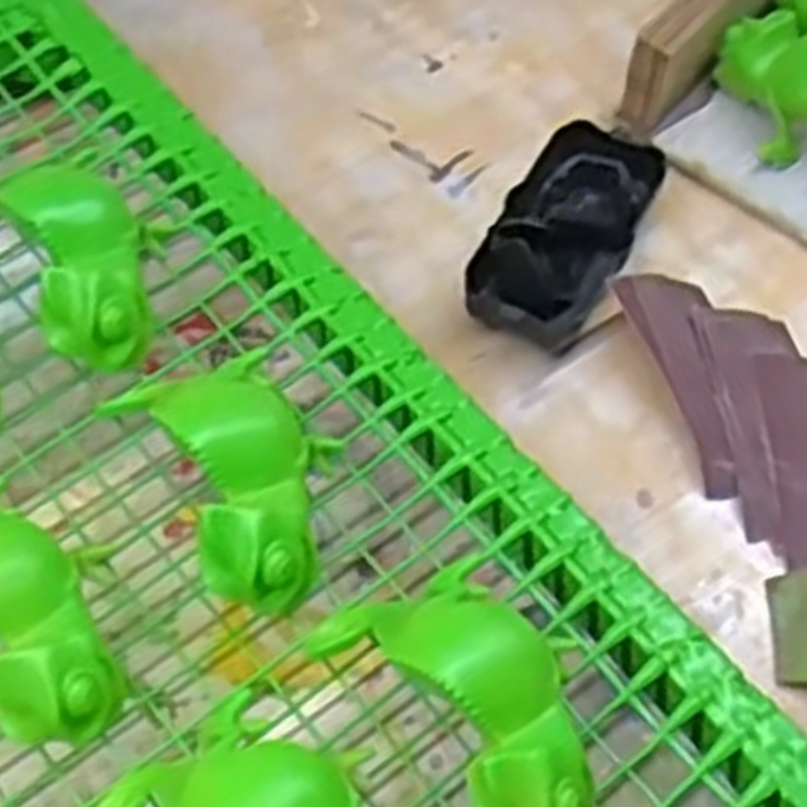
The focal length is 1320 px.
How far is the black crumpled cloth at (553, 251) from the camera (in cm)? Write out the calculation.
Edges: (619, 136), (507, 330)
True span ≈ 9.2 cm
Span in the image = sqrt((619 - 507)^2 + (330 - 136)^2) = 224 px
Distance = focal length * true span / span in the image = 1320 * 9.2 / 224 = 54.2 cm
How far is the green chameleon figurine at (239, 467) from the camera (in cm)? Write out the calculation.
Edges: (150, 382), (291, 611)
True span ≈ 8.4 cm
Span in the image = sqrt((291 - 150)^2 + (611 - 382)^2) = 269 px
Distance = focal length * true span / span in the image = 1320 * 8.4 / 269 = 41.2 cm
